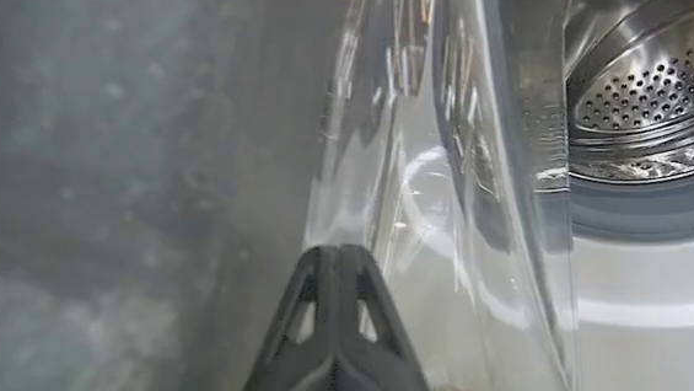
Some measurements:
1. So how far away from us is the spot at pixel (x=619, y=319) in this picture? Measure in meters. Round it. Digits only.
0.55
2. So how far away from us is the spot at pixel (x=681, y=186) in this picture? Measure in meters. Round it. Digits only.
0.51
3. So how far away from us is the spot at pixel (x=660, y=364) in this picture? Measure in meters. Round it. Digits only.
0.55
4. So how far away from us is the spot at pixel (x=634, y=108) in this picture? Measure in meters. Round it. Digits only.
0.81
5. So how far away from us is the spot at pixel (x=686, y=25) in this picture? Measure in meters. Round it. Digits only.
0.74
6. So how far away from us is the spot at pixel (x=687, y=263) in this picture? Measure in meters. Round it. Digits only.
0.52
